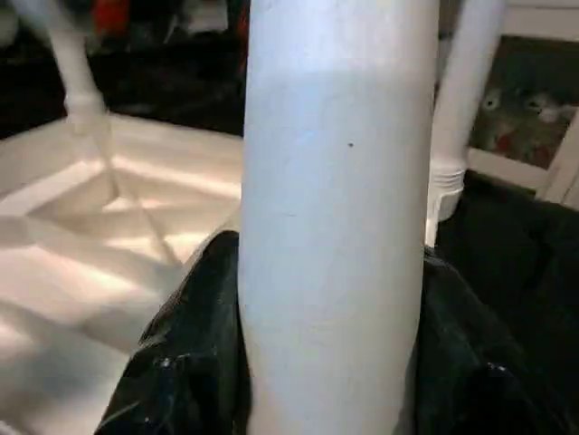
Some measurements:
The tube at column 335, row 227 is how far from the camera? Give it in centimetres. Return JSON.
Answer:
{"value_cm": 6.8}
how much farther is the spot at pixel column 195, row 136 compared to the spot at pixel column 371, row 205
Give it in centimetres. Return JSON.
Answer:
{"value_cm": 43.9}
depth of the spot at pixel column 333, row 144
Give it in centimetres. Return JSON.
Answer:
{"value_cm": 6.8}
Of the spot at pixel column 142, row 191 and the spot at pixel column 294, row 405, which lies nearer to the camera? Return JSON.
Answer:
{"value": "spot at pixel column 294, row 405"}
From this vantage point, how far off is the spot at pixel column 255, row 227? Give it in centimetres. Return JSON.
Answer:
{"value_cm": 7.7}
